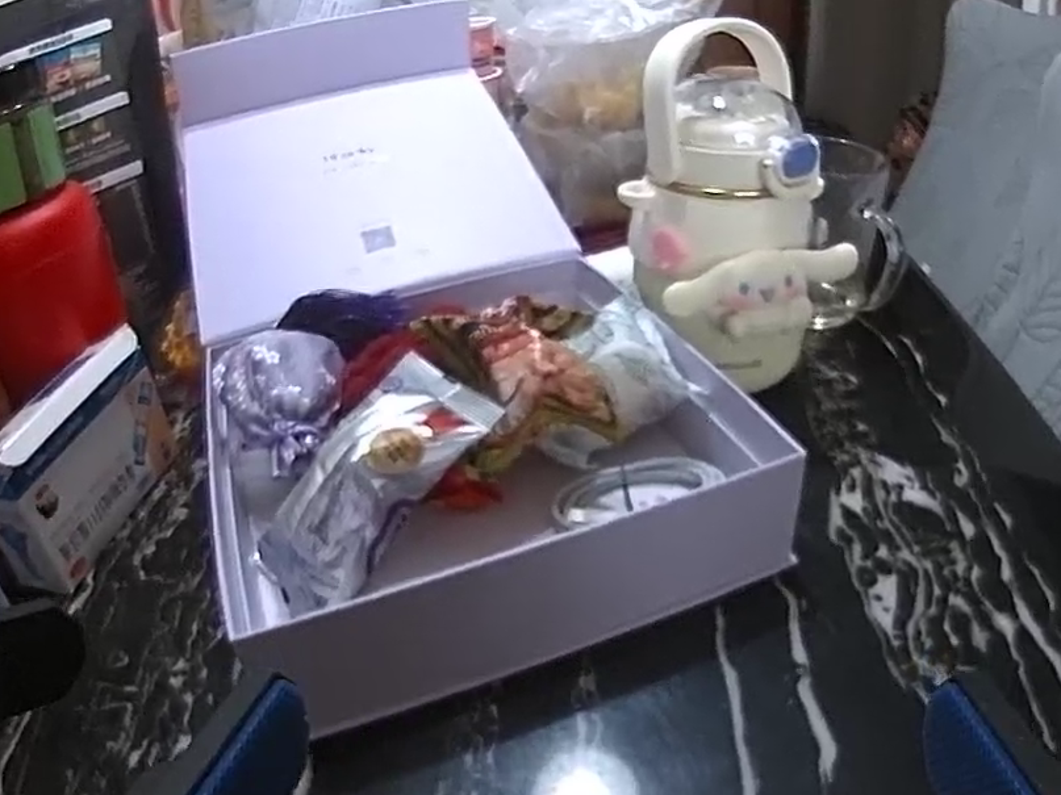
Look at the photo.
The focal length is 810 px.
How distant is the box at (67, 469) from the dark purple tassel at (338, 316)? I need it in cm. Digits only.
16.2

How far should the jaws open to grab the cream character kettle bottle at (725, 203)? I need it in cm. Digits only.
10.1

